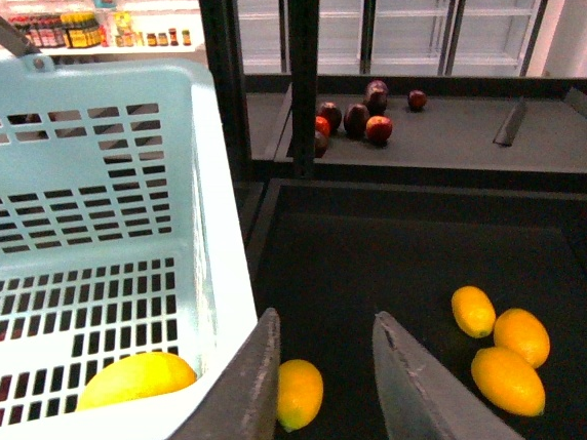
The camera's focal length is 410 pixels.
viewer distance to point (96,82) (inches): 12.5
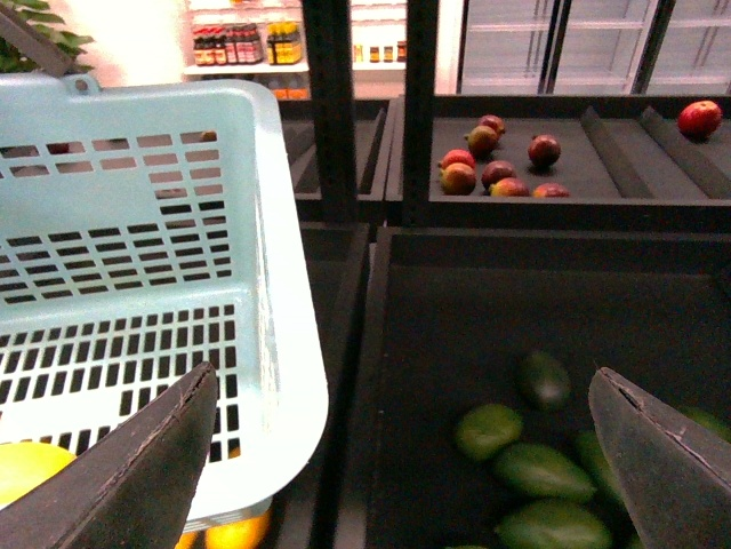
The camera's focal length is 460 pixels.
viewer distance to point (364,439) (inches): 17.7
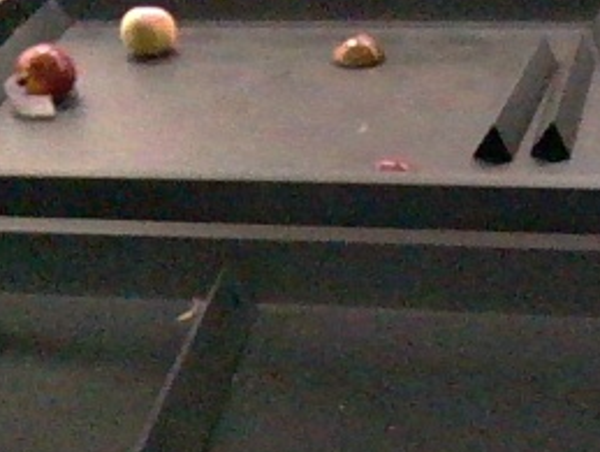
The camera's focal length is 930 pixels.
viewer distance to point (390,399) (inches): 28.4
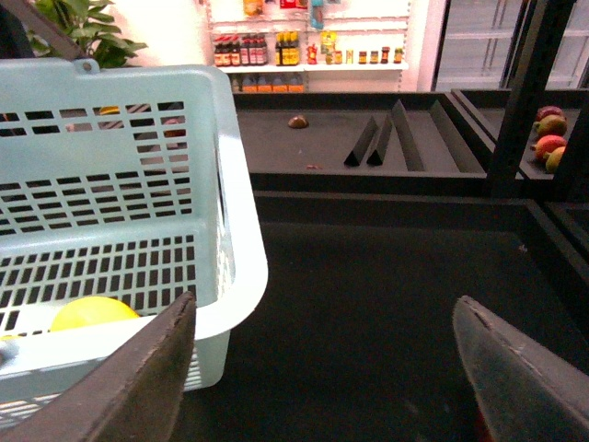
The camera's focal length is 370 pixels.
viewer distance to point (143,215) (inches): 17.7
